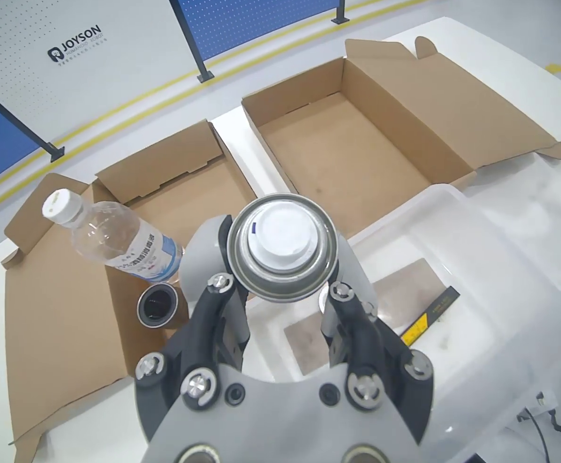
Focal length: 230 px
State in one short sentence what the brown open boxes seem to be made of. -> The brown open boxes seem to be made of cardboard.
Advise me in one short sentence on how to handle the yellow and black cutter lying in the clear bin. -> Make sure its blade is retracted and pick it up by the handle.
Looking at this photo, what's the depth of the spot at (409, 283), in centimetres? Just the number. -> 29.2
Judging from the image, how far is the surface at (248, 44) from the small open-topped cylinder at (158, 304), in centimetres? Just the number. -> 253.2
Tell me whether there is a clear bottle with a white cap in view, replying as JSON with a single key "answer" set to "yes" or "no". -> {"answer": "yes"}
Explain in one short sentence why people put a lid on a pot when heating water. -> A lid traps heat and steam, so the water boils faster.
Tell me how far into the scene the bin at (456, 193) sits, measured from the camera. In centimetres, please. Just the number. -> 23.5
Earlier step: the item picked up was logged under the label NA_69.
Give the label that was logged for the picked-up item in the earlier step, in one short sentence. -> The picked-up item was logged under the label NA_69.
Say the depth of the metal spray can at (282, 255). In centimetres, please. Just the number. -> 8.9
